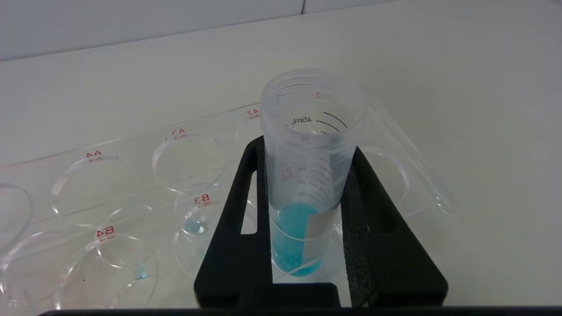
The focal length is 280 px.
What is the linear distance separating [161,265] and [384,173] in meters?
0.16

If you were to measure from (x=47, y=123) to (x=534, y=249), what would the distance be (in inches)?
13.86

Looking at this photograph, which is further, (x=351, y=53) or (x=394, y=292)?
(x=351, y=53)

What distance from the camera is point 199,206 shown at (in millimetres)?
180

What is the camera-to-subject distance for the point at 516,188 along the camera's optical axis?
0.716 ft

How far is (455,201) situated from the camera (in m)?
0.21

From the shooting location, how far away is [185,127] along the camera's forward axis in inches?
8.37

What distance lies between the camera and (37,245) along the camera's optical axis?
157mm

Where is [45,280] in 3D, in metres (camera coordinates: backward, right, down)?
(-0.149, -0.124, 0.066)

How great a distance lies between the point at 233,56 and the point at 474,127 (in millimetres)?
224

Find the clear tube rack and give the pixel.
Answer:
[131,184]

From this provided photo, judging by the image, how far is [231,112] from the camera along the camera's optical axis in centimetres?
22.5

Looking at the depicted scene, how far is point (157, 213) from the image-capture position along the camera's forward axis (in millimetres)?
175

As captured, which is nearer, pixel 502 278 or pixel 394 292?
pixel 394 292

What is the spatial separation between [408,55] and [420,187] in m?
0.15

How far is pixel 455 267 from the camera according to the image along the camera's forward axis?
0.589ft

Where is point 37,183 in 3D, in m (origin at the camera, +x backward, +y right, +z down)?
(-0.177, -0.152, 0.017)

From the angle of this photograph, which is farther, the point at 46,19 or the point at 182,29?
the point at 182,29
